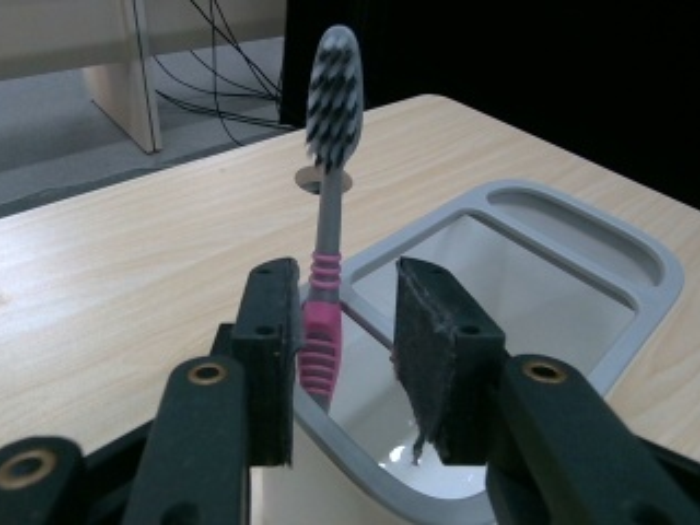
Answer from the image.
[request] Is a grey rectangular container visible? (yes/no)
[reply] Yes
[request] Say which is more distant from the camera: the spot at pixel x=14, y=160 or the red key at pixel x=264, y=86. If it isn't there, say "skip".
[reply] skip
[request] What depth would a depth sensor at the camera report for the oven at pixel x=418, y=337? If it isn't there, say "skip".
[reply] skip
